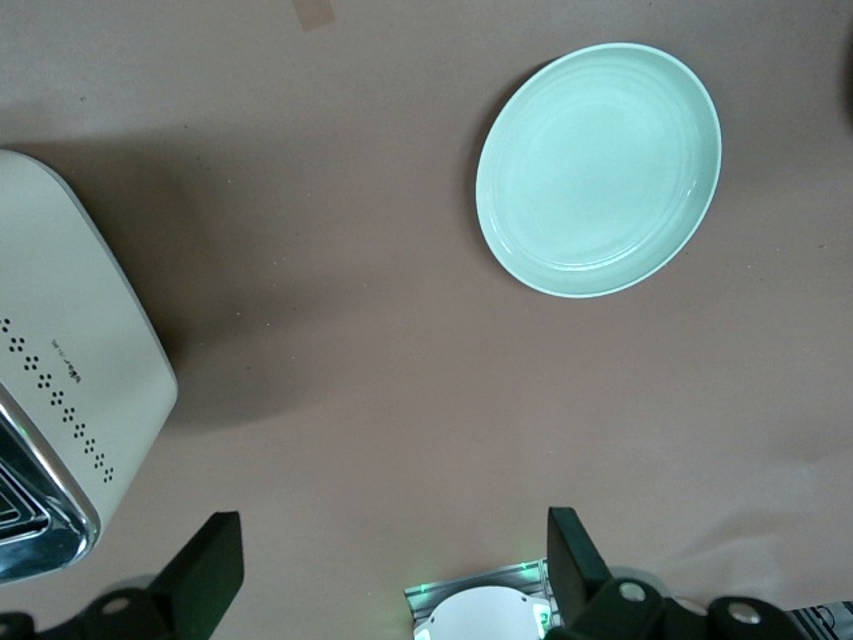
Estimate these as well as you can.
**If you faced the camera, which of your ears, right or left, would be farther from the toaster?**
left

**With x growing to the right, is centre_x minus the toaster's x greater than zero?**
yes

